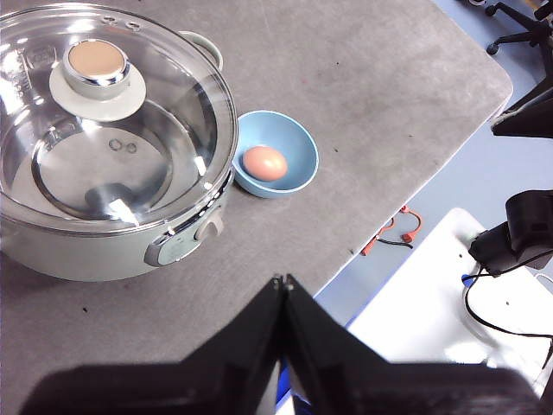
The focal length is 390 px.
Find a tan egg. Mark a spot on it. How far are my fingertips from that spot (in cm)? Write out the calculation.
Where the fingertips would meet: at (282, 287), depth ≈ 13.3 cm
Tan egg: at (264, 162), depth ≈ 50.0 cm
Ahead = object depth - fingertip depth = 50.0 - 13.3 = 36.7 cm
Right of the fingertips ≈ -2.3 cm
Down from the fingertips ≈ -8.4 cm
Total distance = sqrt(ahead^2 + right^2 + down^2) = sqrt(36.7^2 + (-2.3)^2 + (-8.4)^2) = 37.7 cm
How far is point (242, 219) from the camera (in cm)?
49.2
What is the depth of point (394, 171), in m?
0.61
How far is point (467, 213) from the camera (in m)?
0.61
